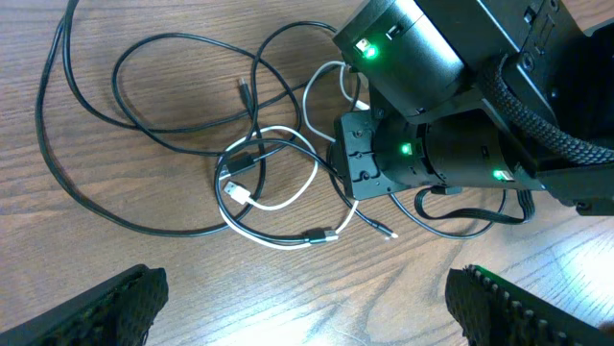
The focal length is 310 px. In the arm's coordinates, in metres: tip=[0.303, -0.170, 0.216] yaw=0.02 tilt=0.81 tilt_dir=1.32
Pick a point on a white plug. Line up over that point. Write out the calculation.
White plug: pixel (240, 193)
Going straight down, the gripper lands at: (242, 277)
Offset right in the image ≈ -0.008 m
Offset up in the image ≈ 0.081 m
Image right, in the arm's axes = (cos(yaw), sin(yaw)) = (cos(0.02), sin(0.02)) = (1.000, 0.020)
Image up, in the arm's axes = (-sin(yaw), cos(yaw)) = (-0.020, 1.000)
Move = offset right × image right + offset up × image up = -0.008 × (1.000, 0.020) + 0.081 × (-0.020, 1.000) = (-0.010, 0.081) m
Goal = tip + move = (0.303, -0.170) + (-0.010, 0.081) = (0.293, -0.089) m
Length of the move = √((-0.010)² + 0.081²) = 0.082 m
Lined up to begin with (within 0.02 m)? 0.082 ≥ 0.02, so no
